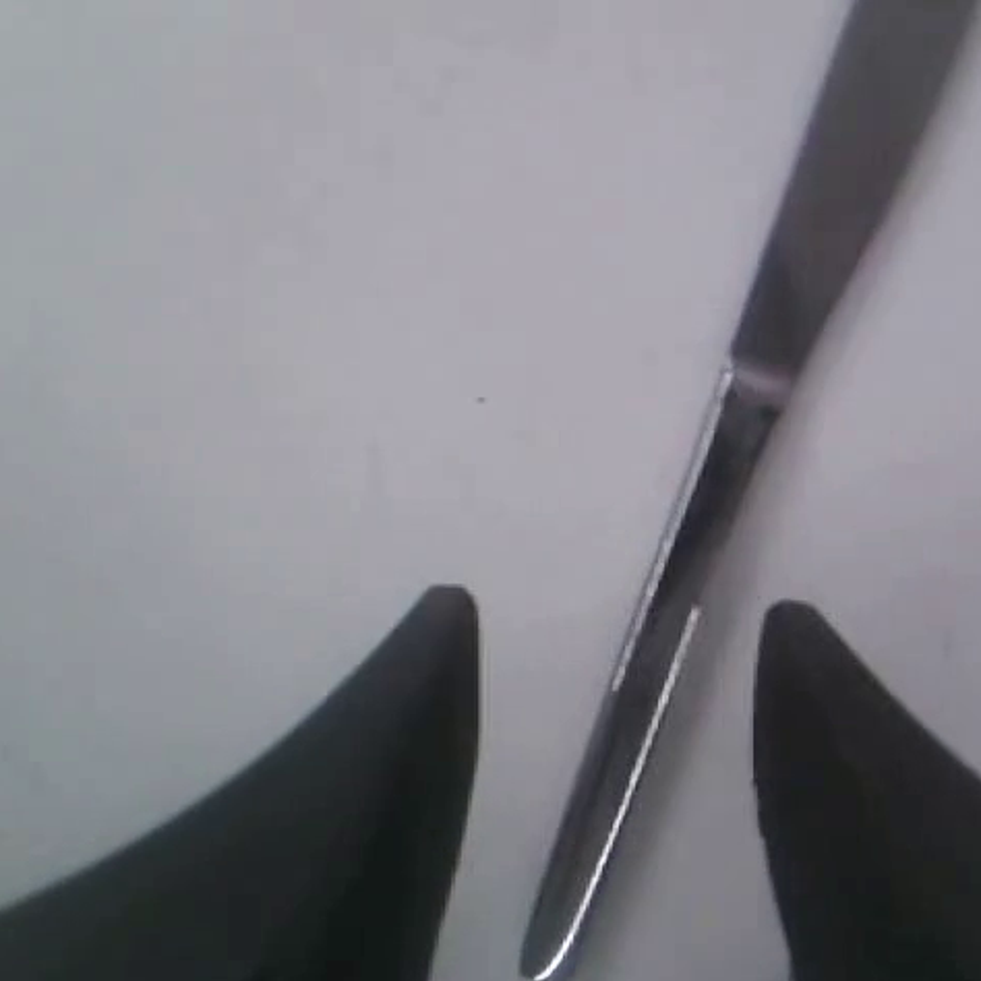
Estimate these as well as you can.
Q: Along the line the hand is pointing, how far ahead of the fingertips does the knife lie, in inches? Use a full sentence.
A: The forward distance from the fingertips along the tool axis to the knife is 2.9 in.
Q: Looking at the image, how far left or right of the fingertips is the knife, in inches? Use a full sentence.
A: The lateral offset of the knife from the gripper fingertips is 1.8 in right.
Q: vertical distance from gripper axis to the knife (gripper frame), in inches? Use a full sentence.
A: In the wrist camera image, the vertical offset of the knife from the gripper's pointing line is 3.0 in up.
